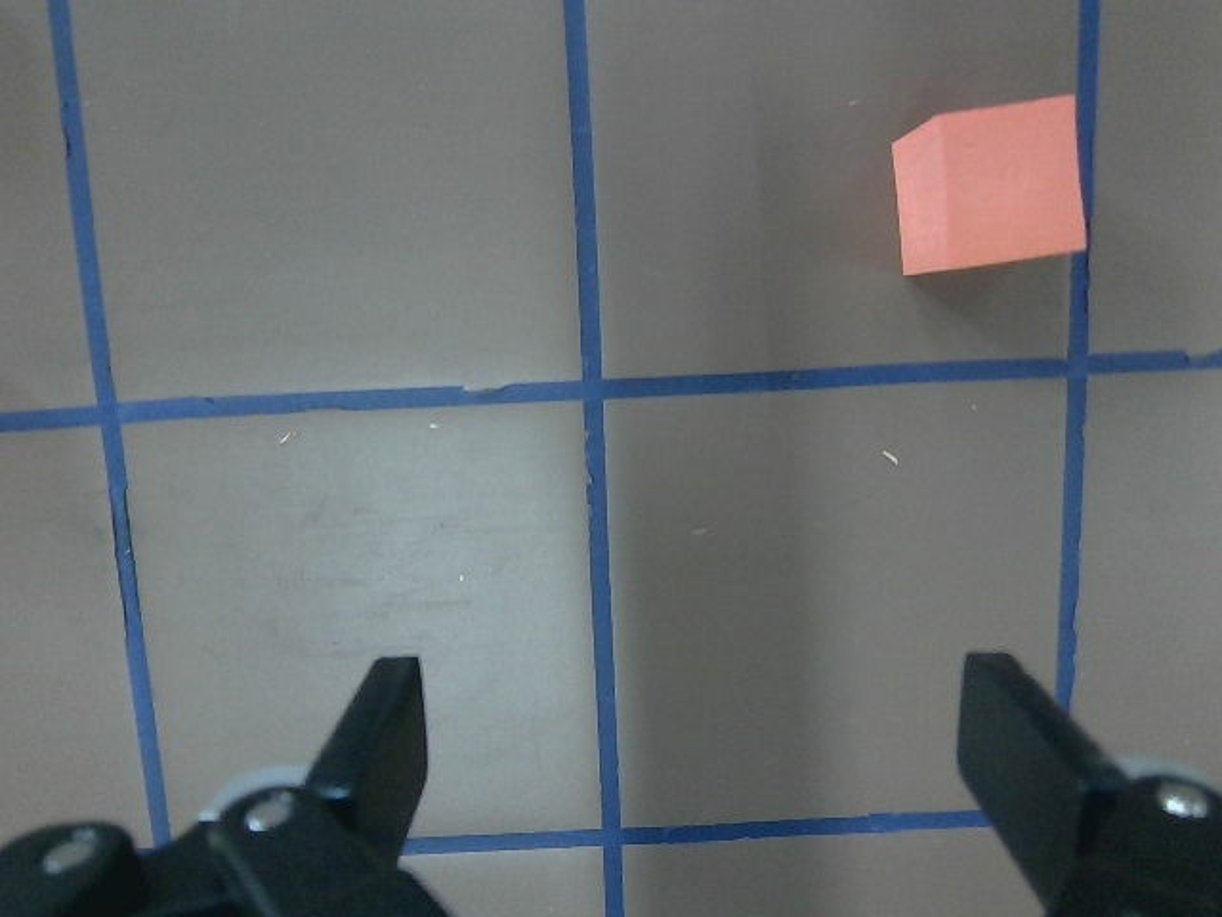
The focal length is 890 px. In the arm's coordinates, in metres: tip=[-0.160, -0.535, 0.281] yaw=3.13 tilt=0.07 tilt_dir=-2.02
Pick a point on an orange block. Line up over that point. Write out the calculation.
Orange block: at (986, 176)
Spot straight below the gripper: (646, 450)
Offset right in the picture ≈ 0.141 m
Offset up in the picture ≈ 0.121 m
Picture right, in the arm's axes = (cos(yaw), sin(yaw)) = (cos(3.13), sin(3.13)) = (-1.000, 0.012)
Picture up, in the arm's axes = (-sin(yaw), cos(yaw)) = (-0.012, -1.000)
Move = offset right × picture right + offset up × picture up = 0.141 × (-1.000, 0.012) + 0.121 × (-0.012, -1.000) = (-0.142, -0.119) m
New position = tip + move = (-0.160, -0.535) + (-0.142, -0.119) = (-0.302, -0.654) m
Distance to move = √((-0.142)² + (-0.119)²) = 0.185 m
Lined up before moving (within 0.02 m)? 0.185 ≥ 0.02, so no
